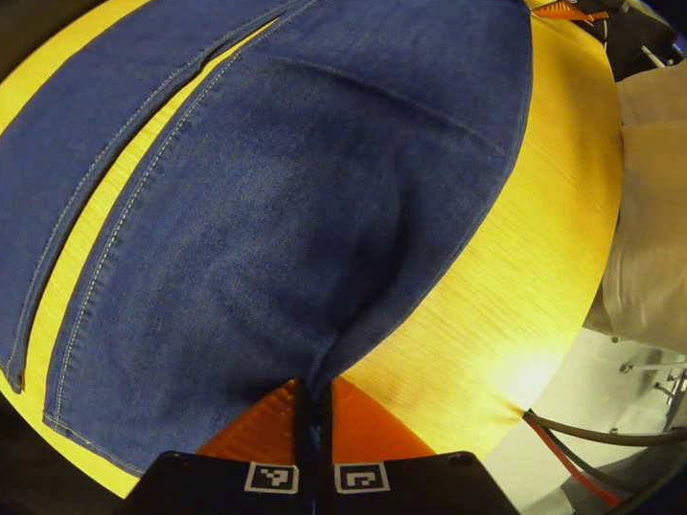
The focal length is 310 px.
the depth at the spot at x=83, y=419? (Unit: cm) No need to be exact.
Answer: 10 cm
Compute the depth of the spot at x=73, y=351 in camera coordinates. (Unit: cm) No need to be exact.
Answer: 11 cm
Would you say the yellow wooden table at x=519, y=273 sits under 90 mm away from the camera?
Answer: no
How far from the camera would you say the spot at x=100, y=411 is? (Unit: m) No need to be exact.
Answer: 0.10 m
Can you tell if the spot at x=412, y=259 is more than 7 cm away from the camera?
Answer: yes
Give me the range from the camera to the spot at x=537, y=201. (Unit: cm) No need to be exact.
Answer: 14 cm
